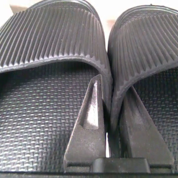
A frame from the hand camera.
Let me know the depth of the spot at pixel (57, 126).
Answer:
From where the picture was taken, the spot at pixel (57, 126) is about 0.117 m away.
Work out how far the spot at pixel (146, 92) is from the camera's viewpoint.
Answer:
The z-distance from the camera to the spot at pixel (146, 92) is 0.128 m.
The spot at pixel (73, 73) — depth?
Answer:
Measured from the camera, the spot at pixel (73, 73) is 0.138 m away.
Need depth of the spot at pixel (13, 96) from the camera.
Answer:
The spot at pixel (13, 96) lies at roughly 0.132 m from the camera.
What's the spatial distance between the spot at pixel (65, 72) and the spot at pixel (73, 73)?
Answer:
Measured point to point, the spot at pixel (65, 72) and the spot at pixel (73, 73) are 0.007 m apart.
